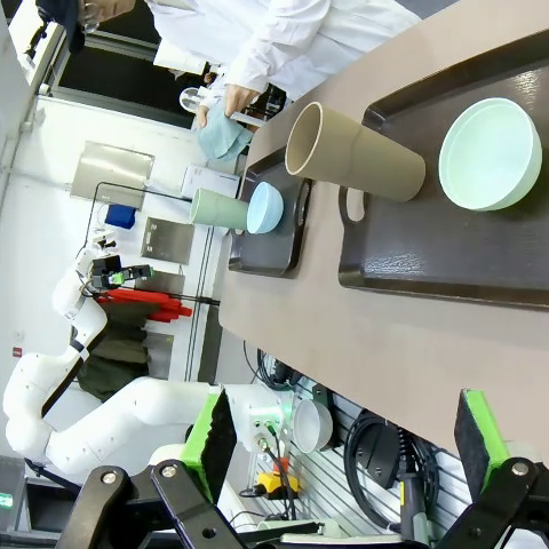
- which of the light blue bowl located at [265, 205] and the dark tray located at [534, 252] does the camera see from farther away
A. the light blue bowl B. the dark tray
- A
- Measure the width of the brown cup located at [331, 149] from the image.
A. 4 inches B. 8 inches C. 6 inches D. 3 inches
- D
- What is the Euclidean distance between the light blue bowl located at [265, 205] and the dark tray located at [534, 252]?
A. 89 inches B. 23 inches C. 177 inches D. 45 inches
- B
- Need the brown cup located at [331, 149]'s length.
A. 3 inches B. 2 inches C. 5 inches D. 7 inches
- D
